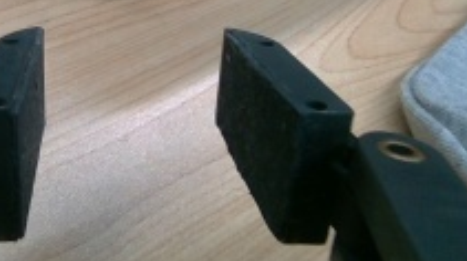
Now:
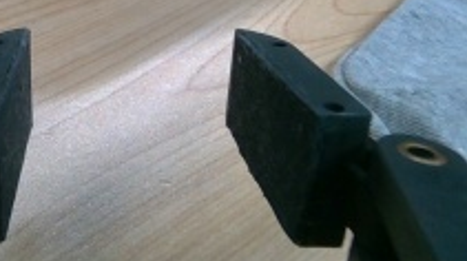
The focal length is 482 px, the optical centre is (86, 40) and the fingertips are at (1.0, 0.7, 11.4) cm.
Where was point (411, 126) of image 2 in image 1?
out of view
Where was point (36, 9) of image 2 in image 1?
[105, 22]
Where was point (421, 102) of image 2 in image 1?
out of view
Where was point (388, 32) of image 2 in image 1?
[456, 49]
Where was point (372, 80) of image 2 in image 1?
[442, 97]
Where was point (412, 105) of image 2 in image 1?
out of view
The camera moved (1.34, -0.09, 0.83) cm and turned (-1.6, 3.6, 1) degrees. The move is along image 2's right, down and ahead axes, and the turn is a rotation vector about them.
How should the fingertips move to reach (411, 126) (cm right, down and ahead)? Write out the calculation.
In image 1: out of view, so can't triangulate
Estimated depth ≈ 13.6 cm
Right of the camera = (x − centre x) × depth / focal length = (411 − 86) × 13.6 / 482 = 9.2 cm
Down from the camera = (y − centre y) × depth / focal length = (126 − 40) × 13.6 / 482 = 2.4 cm
From the fingertips = (right, down, depth) − fingertips = (9.2, 2.4, 13.6) − (1.0, 0.7, 11.4) = (8.2, 1.7, 2.2) cm
Is that point where the fingertips would close? no
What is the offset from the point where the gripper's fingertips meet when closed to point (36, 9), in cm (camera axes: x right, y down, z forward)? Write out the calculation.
In image 1: (105, 22)
Lens distortion: small
Without the rotation = (105, 22) rotated by (1.6, -3.6, -1) degrees = (74, 8)
Disparity in x = 74 − 36 = 38 px
Pixels from centre = 74 − 86 = -12 px
Depth = (focal length × move right − pixels from centre × move ahead) / disparity = (482 × 1.34 − (-12) × 0.83) / 38 = (645.88 − (-9.96)) / 38 = 655.84 / 38 = 17.3 cm
Right of the camera = (x − centre x) × depth / focal length = (36 − 86) × 17.3 / 482 = -1.8 cm
Down from the camera = (y − centre y) × depth / focal length = (9 − 40) × 17.3 / 482 = -1.1 cm
From the fingertips = (right, down, depth) − fingertips = (-1.8, -1.1, 17.3) − (1.0, 0.7, 11.4) = (-2.8, -1.8, 5.9) cm
Is that point where the fingertips would close? no
